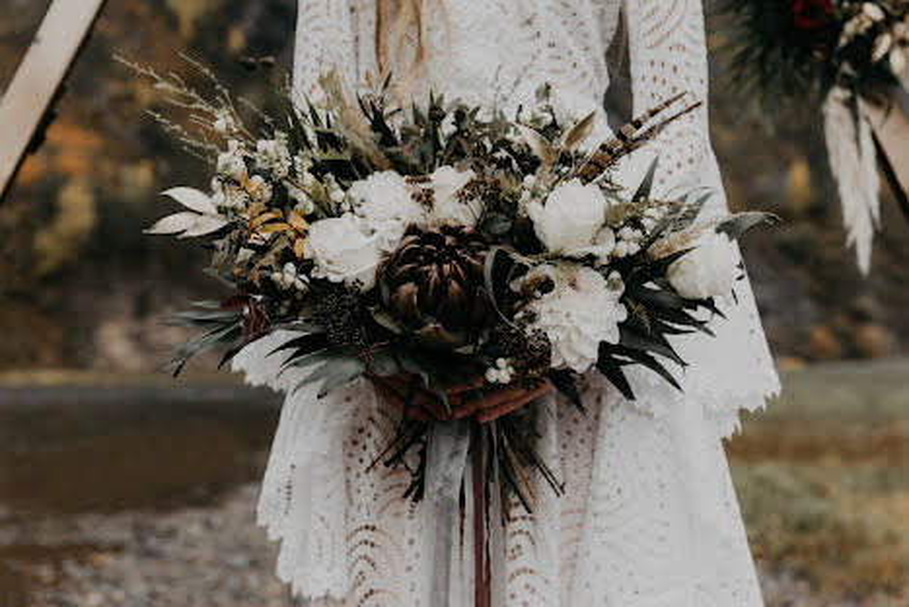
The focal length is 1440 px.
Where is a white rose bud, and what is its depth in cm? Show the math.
Position in the image: (569, 218)
Edge pixels: (545, 246), (598, 187)
Size in the image = √((598 - 545)² + (246 - 187)²) = 79 px
Physical size ≈ 7.8 cm
Distance = focal length · physical size / size in the image = 1440 · 7.8 / 79 = 142.2 cm
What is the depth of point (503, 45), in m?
1.77
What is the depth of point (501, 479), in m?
1.59
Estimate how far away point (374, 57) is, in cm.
179.9
